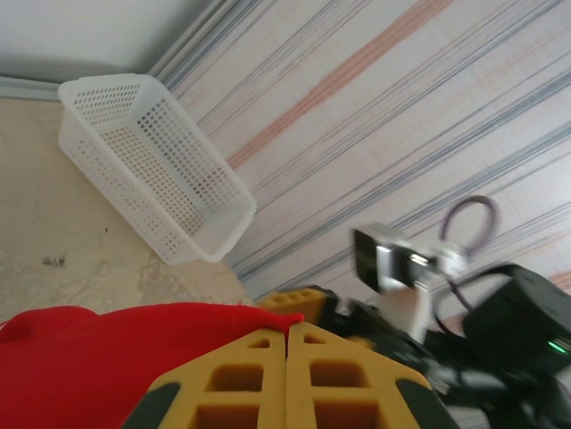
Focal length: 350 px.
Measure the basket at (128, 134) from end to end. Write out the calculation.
Actual span: about 35.1 cm
Edge pixels: (79, 79), (230, 250)
Apparent span = sqrt((230 - 79)^2 + (250 - 79)^2) = 228 px
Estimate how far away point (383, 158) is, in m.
0.663
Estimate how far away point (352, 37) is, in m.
0.634
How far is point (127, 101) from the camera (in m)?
0.667
